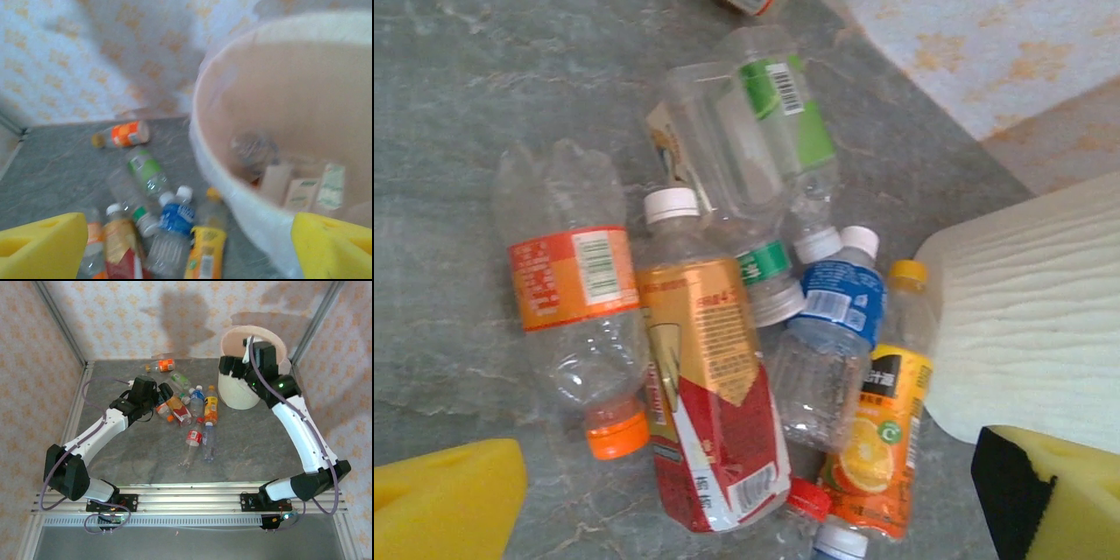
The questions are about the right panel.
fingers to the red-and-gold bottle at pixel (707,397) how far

Roughly 13.9 centimeters.

